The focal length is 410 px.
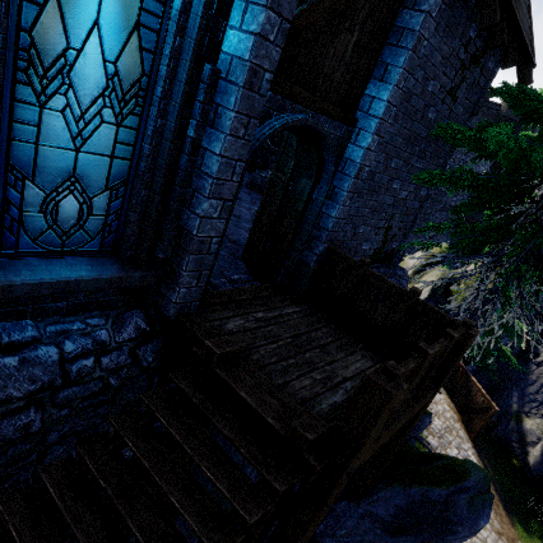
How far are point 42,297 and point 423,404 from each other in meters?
5.43

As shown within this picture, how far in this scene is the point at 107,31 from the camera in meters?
3.74

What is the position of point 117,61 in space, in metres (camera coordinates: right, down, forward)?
(-1.39, -1.89, 3.92)

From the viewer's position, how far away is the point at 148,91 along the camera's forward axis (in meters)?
4.25

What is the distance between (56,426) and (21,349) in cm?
102

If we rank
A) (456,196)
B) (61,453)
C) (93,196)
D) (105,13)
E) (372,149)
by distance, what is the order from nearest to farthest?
1. (105,13)
2. (93,196)
3. (61,453)
4. (372,149)
5. (456,196)

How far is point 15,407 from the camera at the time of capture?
13.3ft

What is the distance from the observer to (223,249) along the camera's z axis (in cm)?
855

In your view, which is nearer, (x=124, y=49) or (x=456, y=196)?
(x=124, y=49)

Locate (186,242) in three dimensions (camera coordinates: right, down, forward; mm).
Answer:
(-1039, -331, 5085)

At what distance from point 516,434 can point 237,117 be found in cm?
2300

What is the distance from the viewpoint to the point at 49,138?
380 centimetres

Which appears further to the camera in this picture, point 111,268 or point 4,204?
point 111,268

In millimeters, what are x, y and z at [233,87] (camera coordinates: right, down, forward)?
(-388, -1898, 4455)

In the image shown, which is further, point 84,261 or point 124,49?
point 84,261

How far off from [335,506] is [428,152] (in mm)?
7974

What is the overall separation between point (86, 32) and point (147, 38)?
0.57 metres

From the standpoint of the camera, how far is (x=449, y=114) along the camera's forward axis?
9.41 meters

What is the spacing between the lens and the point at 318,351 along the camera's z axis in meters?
6.07

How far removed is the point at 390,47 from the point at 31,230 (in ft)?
18.4

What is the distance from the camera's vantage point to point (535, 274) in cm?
689

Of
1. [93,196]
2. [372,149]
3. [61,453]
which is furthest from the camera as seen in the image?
[372,149]

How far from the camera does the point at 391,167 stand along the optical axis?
8729mm
